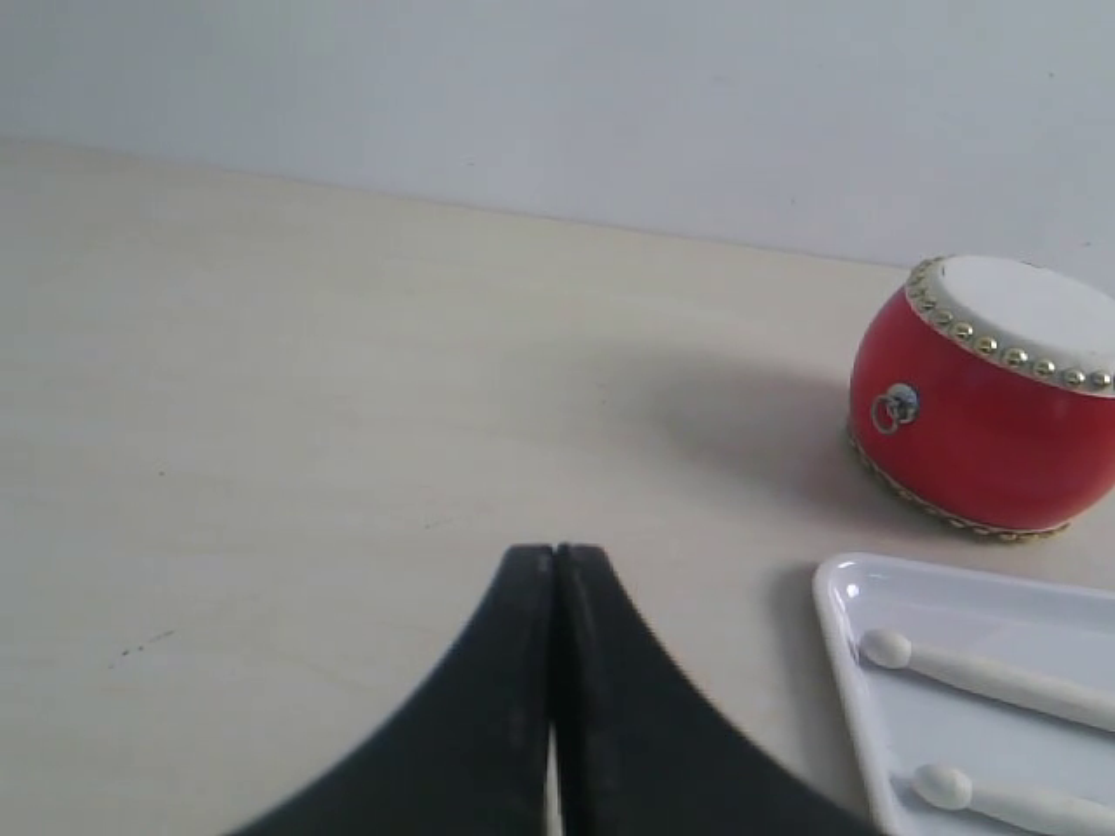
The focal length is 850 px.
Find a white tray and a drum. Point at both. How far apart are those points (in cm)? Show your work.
White tray: pixel (1047, 627), depth ≈ 39.4 cm
Drum: pixel (981, 417), depth ≈ 40.5 cm
Difference in the image plane ≈ 9.8 cm
Depth difference = 40.5 - 39.4 = 1.1 cm
Total distance = √(difference in the image plane² + depth difference²) = √(9.8² + 1.1²) = 9.9 cm
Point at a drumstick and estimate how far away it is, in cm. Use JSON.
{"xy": [985, 678], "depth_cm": 36.0}
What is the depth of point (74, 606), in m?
0.322
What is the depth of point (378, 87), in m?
0.655
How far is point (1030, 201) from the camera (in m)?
0.722
